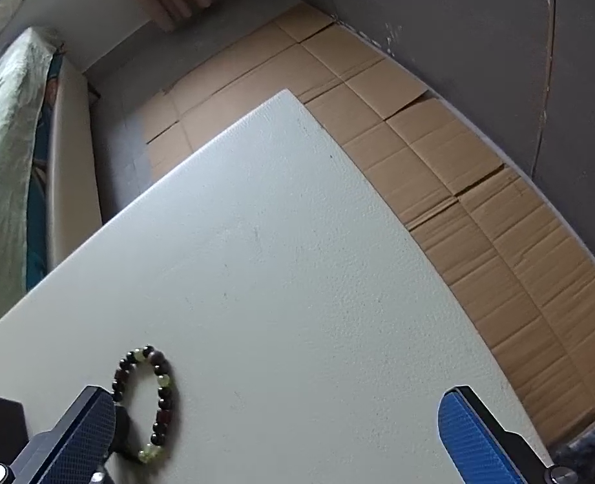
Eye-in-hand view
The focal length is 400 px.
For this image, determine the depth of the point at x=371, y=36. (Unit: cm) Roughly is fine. Roughly 94 centimeters.
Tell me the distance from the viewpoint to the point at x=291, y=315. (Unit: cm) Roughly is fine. Roughly 21 centimeters.
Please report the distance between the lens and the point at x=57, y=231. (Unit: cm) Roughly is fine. Roughly 68 centimeters.
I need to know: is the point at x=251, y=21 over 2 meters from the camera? No.
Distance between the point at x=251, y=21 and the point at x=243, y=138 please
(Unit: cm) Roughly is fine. Roughly 122 centimeters.
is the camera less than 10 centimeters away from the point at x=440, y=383 No.
